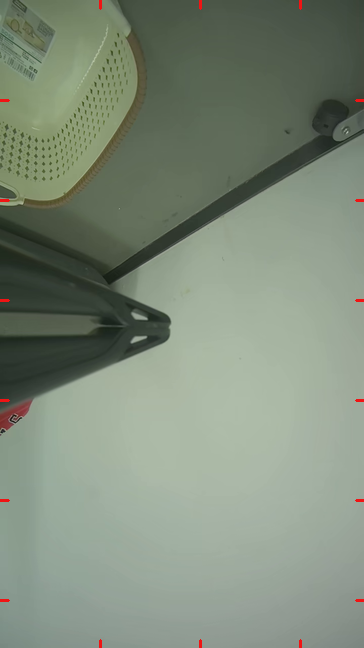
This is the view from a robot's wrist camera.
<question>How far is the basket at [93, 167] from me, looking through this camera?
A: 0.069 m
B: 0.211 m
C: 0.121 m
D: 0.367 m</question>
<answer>D</answer>
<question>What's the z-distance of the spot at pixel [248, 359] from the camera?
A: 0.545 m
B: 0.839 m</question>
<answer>A</answer>
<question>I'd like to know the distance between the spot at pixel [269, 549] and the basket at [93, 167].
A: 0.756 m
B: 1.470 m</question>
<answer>A</answer>
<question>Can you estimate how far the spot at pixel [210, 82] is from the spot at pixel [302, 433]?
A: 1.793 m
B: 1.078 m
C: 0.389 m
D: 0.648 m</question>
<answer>D</answer>
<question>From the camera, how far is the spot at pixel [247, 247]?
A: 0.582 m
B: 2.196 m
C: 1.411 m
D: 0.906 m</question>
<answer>A</answer>
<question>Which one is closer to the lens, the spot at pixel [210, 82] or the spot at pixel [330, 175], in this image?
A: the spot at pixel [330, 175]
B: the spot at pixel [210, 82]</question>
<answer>B</answer>
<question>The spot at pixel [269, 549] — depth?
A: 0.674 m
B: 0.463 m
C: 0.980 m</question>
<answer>B</answer>
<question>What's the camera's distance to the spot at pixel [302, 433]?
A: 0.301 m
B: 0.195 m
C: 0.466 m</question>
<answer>C</answer>
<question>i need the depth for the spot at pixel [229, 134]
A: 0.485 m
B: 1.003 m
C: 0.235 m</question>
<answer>A</answer>
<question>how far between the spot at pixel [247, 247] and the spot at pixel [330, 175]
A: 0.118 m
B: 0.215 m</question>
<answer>B</answer>
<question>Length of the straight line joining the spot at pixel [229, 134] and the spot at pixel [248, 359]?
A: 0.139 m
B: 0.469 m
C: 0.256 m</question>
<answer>B</answer>
